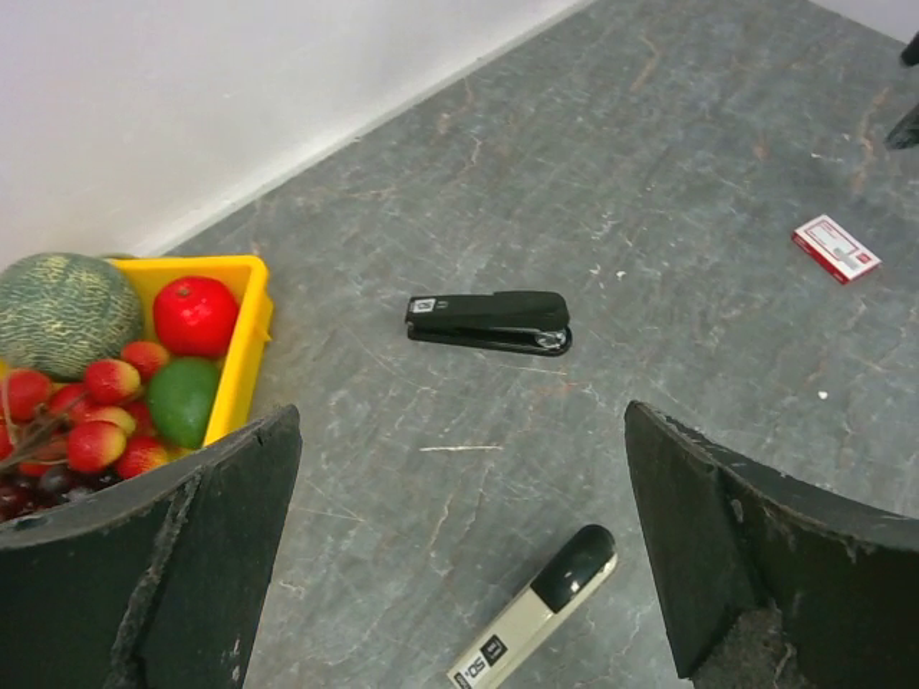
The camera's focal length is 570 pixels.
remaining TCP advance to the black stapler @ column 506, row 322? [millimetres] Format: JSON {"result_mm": 247}
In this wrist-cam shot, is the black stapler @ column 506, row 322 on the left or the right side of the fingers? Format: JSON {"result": "right"}
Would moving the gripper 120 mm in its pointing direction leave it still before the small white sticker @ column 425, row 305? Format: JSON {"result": true}
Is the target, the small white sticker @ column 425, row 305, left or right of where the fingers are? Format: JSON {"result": "left"}
